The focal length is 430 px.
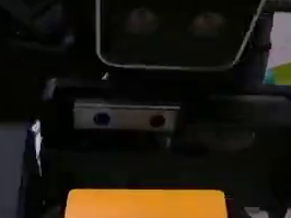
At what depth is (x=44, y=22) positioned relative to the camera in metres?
0.232

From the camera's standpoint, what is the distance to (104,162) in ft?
0.514

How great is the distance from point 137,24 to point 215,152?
5.9 cm

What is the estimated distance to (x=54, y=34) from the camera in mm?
230

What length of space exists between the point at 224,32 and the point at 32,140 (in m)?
0.070

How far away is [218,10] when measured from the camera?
106 mm

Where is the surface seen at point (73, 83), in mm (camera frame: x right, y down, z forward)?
(-25, -9, 153)

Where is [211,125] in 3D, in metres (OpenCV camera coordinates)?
(0.022, 0.005, 0.141)

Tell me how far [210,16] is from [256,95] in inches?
2.15

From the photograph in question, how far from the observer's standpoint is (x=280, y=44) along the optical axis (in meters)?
0.751

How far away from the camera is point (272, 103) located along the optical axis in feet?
0.494

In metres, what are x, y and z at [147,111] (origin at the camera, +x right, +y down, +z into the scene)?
(0.001, 0.001, 0.148)

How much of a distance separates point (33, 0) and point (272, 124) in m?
0.162

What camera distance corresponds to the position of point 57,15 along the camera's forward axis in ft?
0.778

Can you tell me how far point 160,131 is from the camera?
151mm

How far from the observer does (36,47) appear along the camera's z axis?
0.736 feet

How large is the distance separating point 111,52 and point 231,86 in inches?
2.20
